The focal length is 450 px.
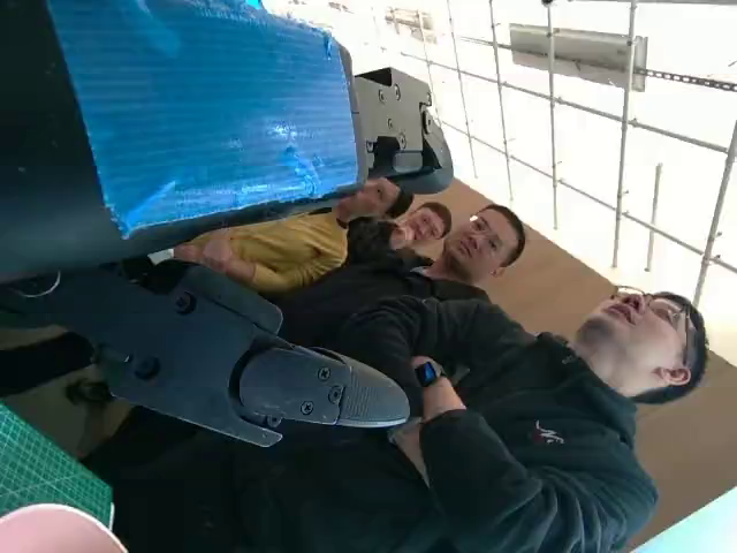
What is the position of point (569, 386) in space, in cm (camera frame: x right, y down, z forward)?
(33.1, 17.5, 73.4)

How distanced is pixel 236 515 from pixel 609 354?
0.664 m

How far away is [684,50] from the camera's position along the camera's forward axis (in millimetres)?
2338

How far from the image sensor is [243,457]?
2.399 feet

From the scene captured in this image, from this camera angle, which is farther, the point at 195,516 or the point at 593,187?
the point at 593,187

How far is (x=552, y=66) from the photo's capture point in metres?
3.146

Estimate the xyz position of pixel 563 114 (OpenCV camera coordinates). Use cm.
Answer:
(145.0, -121.6, 330.7)

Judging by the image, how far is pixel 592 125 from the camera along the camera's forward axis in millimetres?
3108

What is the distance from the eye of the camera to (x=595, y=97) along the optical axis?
297.6 cm

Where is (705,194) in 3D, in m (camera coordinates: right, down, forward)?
(1.966, -0.496, 2.597)

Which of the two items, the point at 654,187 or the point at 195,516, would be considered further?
the point at 654,187

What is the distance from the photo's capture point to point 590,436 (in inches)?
26.26

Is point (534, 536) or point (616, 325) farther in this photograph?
point (616, 325)

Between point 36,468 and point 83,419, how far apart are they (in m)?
1.540

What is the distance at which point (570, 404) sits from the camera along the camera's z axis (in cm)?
71.7

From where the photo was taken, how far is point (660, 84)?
253.5cm

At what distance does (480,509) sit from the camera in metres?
0.522

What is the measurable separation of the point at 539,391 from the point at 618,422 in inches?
4.79

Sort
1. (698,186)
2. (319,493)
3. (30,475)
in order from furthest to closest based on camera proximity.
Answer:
(698,186), (319,493), (30,475)

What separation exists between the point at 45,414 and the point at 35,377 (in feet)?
0.785

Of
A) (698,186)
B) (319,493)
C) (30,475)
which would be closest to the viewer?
(30,475)

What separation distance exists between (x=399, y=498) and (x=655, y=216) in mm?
3064

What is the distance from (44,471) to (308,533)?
35.0 centimetres
